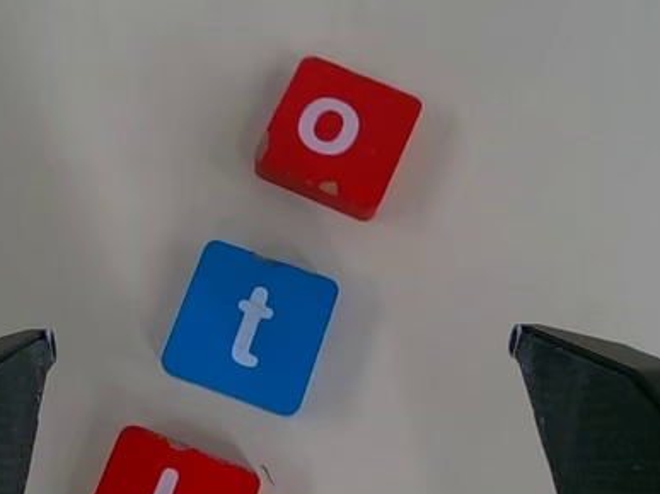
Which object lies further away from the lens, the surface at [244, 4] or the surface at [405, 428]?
the surface at [244, 4]
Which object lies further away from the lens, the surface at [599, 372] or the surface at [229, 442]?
the surface at [229, 442]
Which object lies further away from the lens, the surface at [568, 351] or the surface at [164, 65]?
the surface at [164, 65]
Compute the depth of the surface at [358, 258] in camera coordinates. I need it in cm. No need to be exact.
about 16cm
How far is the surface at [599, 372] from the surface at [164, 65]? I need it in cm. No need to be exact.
about 13cm
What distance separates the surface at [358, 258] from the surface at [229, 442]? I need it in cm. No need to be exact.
about 5cm
